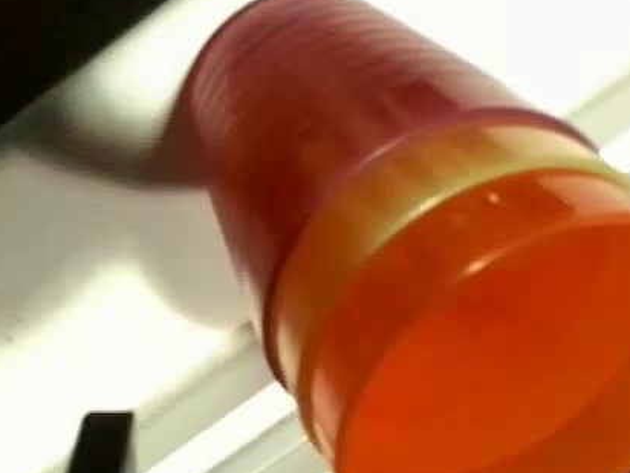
Q1. Work out how far pixel (142, 380) is from the camera's viewpoint.
A1. 12.8 in

Q2. how far between pixel (519, 384) and pixel (500, 205)
A2. 1.4 in

Q3. what is distance between pixel (234, 449) and pixel (142, 380)
A3. 1.3 in

Q4. For this photo, is pixel (77, 398) or pixel (456, 262) closer to the camera?
A4. pixel (456, 262)

Q5. Which has the larger distance to the camera, pixel (234, 449) or pixel (500, 205)?
A5. pixel (234, 449)

